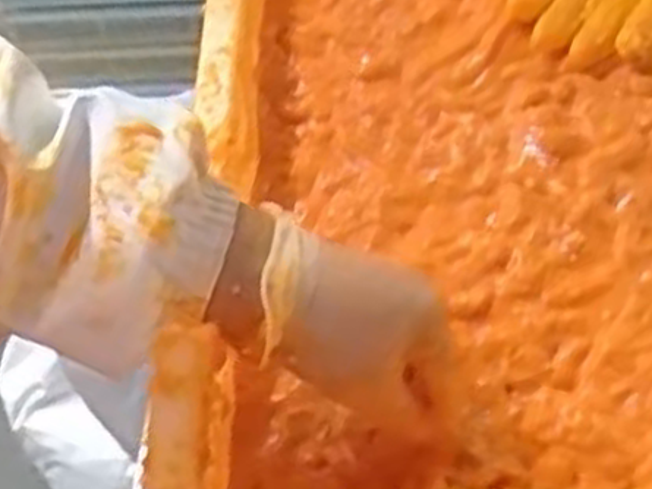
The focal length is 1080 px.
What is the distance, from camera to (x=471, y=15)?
2.247ft

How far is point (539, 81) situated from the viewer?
651 mm

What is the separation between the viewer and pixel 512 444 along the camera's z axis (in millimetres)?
527

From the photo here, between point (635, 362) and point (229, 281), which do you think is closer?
point (229, 281)

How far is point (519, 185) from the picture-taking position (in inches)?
23.83

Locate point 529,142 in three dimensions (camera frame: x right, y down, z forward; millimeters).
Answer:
(118, -59, 617)

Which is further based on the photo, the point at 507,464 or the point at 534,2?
the point at 534,2

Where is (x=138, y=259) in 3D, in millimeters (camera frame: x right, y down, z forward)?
(-65, 5, 388)

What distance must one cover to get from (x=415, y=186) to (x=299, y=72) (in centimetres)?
11.3

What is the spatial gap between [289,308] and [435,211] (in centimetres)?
20.2

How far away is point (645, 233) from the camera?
1.910ft

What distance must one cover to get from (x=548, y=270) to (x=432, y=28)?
0.196 metres

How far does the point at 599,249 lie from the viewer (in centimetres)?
57.7

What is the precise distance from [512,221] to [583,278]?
5.0 centimetres

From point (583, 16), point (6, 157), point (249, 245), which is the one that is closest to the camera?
point (6, 157)

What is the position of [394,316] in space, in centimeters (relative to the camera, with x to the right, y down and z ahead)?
(2.8, 2.9, 44.0)

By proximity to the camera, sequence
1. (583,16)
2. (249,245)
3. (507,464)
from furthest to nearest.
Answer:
1. (583,16)
2. (507,464)
3. (249,245)

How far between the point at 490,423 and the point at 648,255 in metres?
0.131

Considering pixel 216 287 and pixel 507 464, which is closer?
pixel 216 287

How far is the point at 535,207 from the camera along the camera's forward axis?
1.956 feet

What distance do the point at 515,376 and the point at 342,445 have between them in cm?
9.8

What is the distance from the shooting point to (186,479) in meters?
0.452

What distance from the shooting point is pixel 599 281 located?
568 mm
